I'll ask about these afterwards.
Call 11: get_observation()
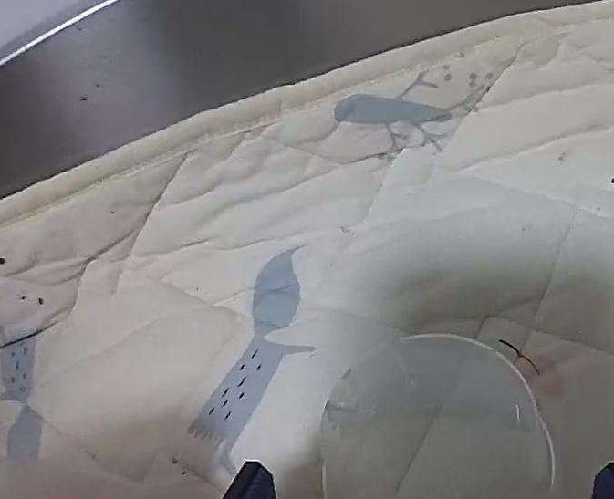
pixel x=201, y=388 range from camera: 18.8 cm
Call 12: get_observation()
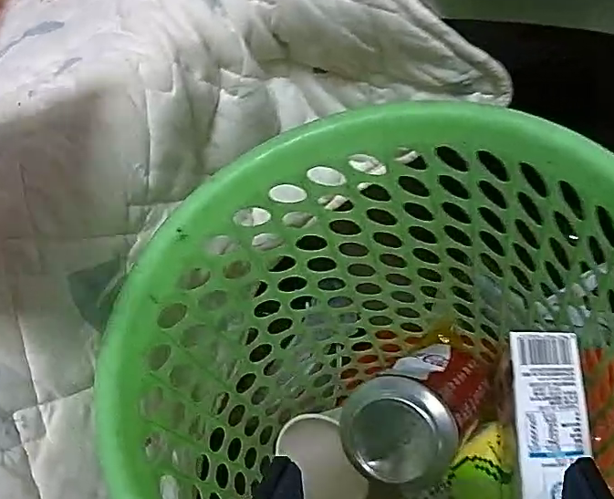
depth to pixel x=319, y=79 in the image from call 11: 20.3 cm
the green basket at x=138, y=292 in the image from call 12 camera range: 26.7 cm
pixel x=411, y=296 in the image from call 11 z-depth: 19.0 cm
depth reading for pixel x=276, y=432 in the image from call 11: 16.7 cm
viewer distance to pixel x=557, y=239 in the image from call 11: 18.9 cm
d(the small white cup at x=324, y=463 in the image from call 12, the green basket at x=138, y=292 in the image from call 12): 15.5 cm
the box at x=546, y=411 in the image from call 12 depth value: 27.2 cm
